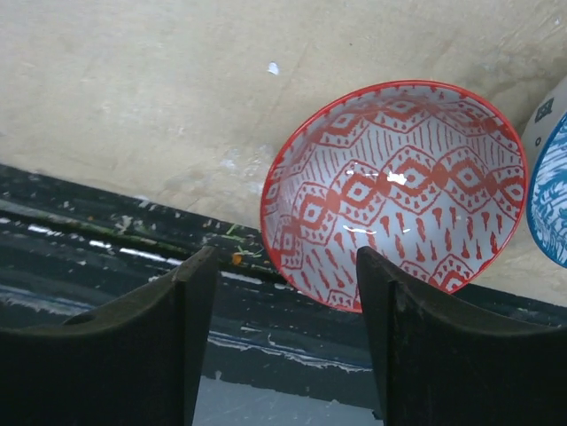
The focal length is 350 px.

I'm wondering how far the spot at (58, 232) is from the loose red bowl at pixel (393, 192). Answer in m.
Just about 0.217 m.
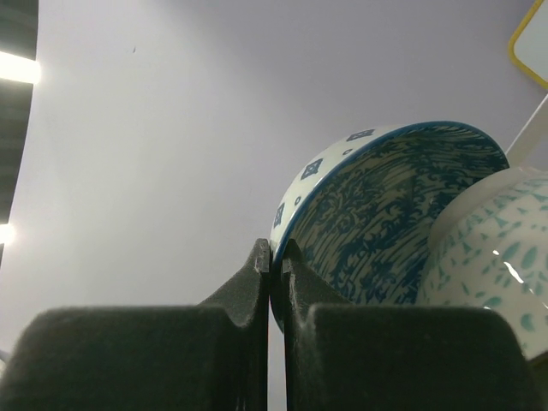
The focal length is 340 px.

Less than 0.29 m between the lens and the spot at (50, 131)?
No
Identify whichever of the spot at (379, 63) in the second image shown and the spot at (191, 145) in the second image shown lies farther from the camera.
The spot at (191, 145) in the second image shown, I'd say.
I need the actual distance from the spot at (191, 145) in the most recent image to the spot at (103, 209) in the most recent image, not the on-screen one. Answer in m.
It comes to 0.223 m.
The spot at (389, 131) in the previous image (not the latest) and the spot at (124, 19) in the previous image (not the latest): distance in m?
approx 0.143 m
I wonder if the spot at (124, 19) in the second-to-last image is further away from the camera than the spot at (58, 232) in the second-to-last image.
No
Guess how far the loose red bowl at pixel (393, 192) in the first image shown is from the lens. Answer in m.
Roughly 0.200 m from the viewpoint.
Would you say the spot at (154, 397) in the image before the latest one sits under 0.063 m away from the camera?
No
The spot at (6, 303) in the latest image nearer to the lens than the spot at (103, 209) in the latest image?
No
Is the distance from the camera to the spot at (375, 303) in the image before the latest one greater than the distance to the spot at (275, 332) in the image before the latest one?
No
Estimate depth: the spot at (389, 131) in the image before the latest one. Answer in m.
It's roughly 0.183 m from the lens.
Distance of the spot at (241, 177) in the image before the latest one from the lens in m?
0.209 m.
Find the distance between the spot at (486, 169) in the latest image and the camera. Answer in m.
Estimated at 0.167 m.
